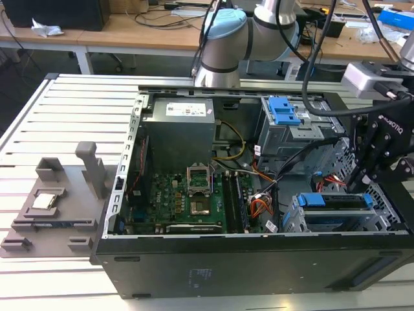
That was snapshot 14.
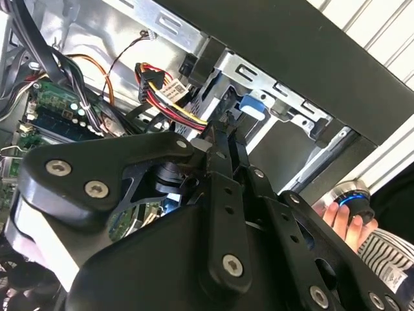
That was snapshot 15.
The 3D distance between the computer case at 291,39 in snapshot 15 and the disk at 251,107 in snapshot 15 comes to 44 mm.
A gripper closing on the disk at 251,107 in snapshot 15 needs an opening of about 11 mm.
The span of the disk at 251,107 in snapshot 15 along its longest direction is 17 mm.
